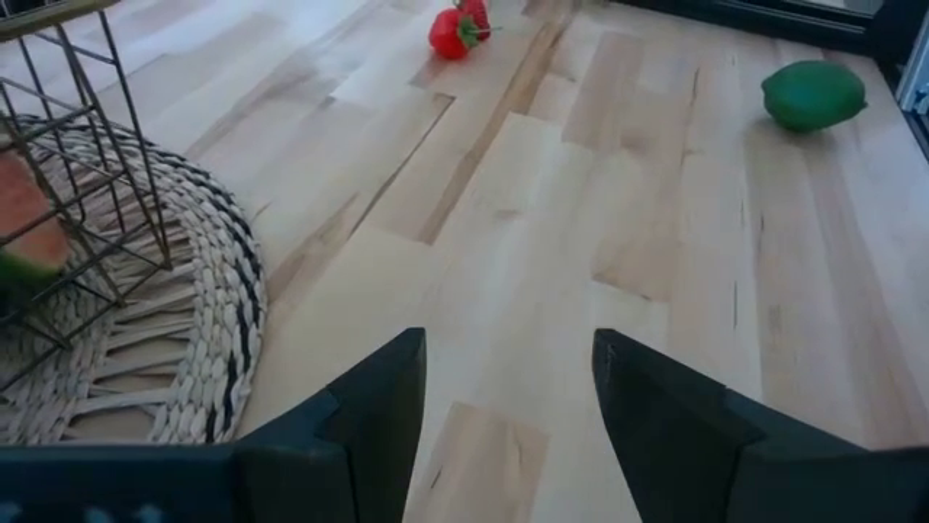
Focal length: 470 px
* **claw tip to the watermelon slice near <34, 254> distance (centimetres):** 21
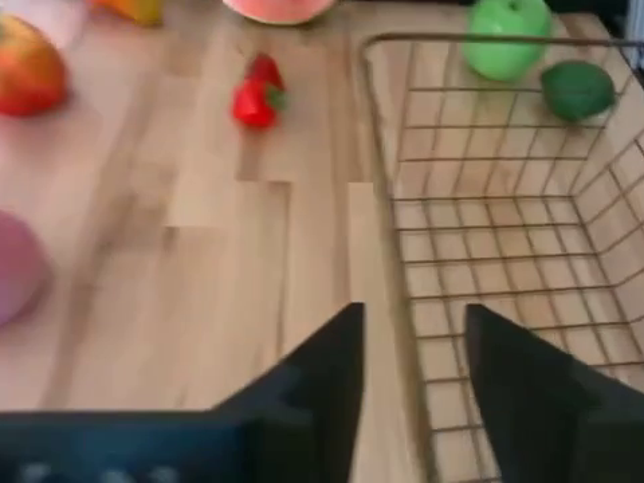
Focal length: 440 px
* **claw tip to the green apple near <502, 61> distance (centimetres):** 37
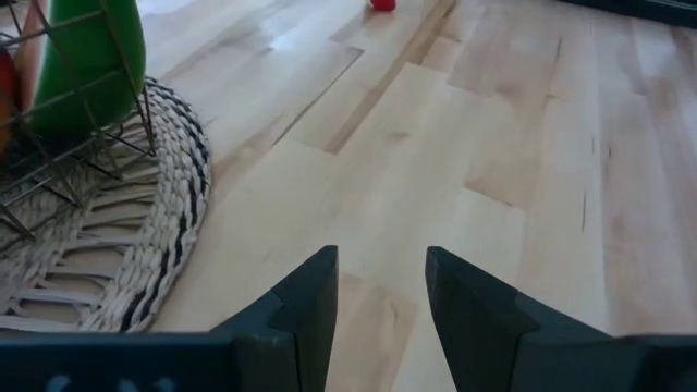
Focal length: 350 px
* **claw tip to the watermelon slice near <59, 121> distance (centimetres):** 18
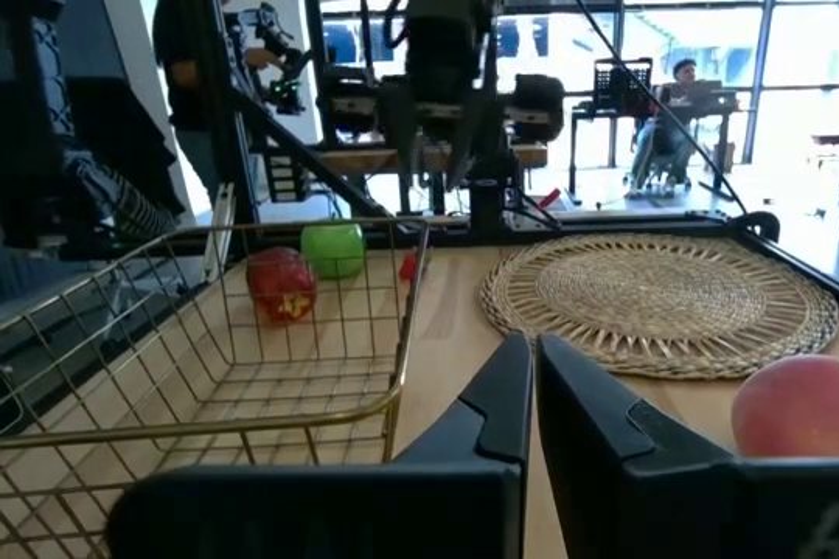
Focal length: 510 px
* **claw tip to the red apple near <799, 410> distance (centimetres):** 24
